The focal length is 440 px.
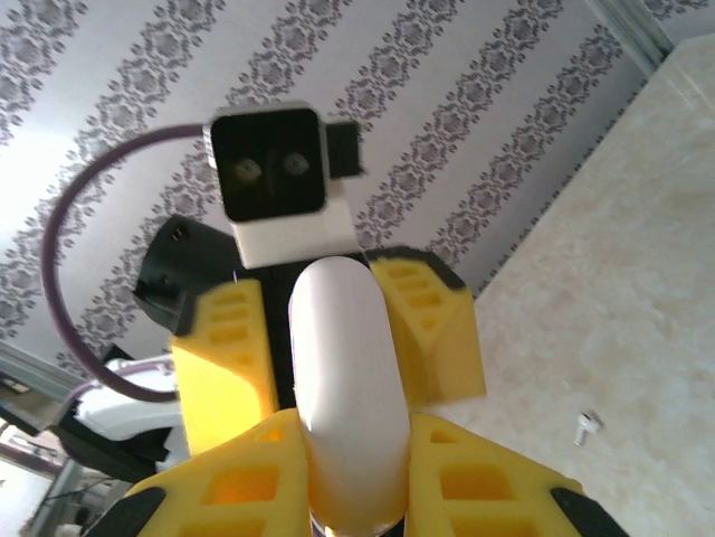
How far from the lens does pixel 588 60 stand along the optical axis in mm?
732

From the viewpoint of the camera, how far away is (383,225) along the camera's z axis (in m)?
0.75

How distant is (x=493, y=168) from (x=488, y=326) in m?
0.28

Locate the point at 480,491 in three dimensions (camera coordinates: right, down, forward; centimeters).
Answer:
(2.0, 3.6, 7.1)

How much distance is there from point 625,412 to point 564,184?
1.570 ft

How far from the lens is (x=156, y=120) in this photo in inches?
25.29

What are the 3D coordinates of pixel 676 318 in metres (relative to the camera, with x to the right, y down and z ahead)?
(0.323, 0.045, 0.440)

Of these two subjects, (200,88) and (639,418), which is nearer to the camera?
(639,418)

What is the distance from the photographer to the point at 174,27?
0.61 metres

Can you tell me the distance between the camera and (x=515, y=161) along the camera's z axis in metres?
0.76

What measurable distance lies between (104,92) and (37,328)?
1.265ft

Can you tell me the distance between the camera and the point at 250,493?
0.204 ft

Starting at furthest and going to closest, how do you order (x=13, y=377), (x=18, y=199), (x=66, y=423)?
(x=13, y=377) > (x=18, y=199) > (x=66, y=423)

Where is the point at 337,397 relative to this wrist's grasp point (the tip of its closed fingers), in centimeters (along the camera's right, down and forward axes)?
(-0.4, -1.3, -1.5)

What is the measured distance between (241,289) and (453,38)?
678 mm

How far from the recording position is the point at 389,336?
0.298ft

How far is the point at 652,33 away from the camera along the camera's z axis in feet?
2.32

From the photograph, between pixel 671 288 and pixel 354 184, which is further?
pixel 354 184

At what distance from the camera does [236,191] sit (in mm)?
167

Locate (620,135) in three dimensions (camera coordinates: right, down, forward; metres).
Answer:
(0.407, -0.213, 0.674)

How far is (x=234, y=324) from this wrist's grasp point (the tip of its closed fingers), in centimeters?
5.3

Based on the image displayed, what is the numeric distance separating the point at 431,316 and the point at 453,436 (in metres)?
0.05

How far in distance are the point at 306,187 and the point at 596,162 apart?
2.177ft

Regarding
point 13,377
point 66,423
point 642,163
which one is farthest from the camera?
point 13,377

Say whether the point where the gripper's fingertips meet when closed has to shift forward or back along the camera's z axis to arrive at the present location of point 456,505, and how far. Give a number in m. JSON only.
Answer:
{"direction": "back", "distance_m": 0.033}

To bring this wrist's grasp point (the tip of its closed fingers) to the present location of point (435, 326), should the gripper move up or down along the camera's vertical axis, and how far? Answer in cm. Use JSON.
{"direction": "up", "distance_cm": 2.1}

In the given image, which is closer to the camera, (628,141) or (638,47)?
(628,141)
